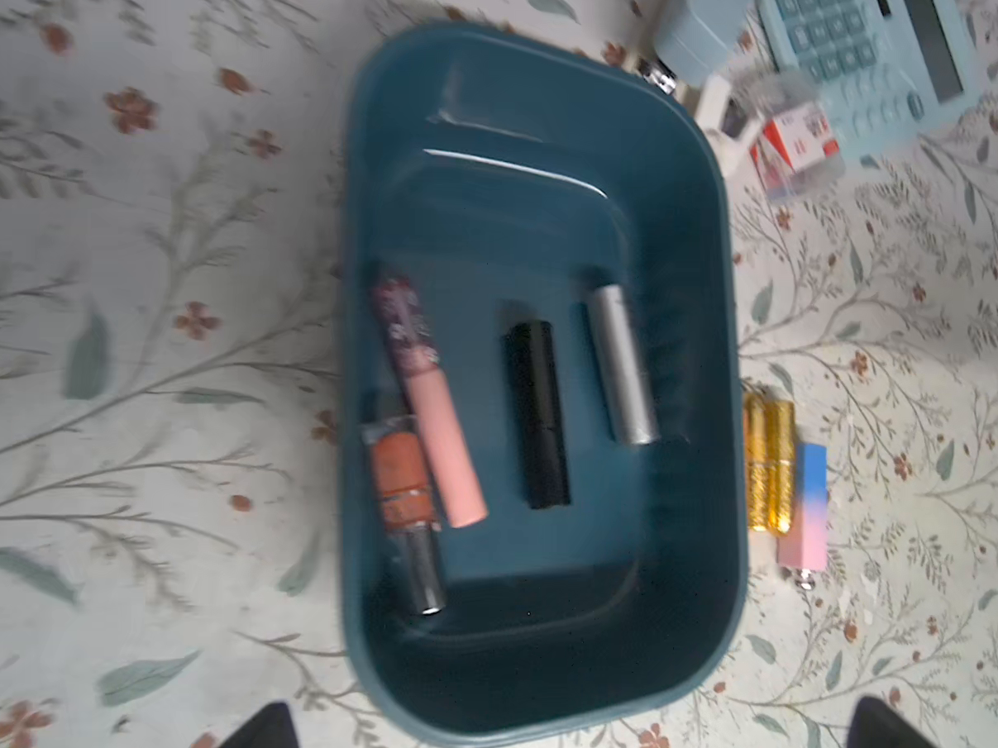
Would moving the gripper 0.16 metres in its pointing direction leave it still before the shallow teal plastic storage box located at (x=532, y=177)? Answer: Yes.
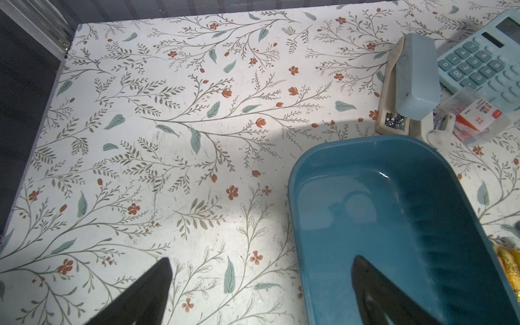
Would moving the gripper 0.2 metres in its pointing direction leave it still before the calculator? Answer: Yes.
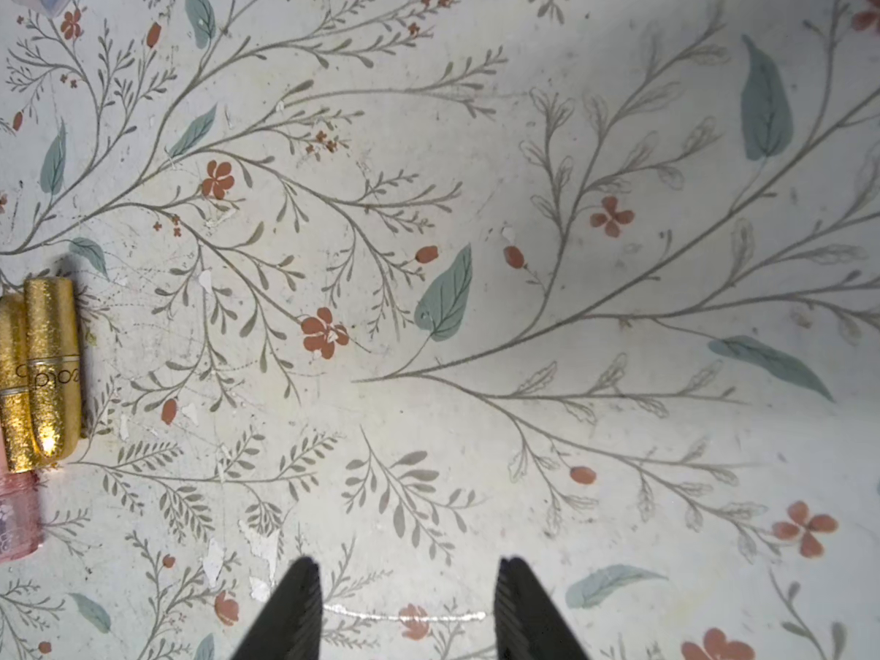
Would moving the gripper 0.3 metres in its pointing direction leave it still before the gold glitter lipstick located at (x=53, y=342)? Answer: No.
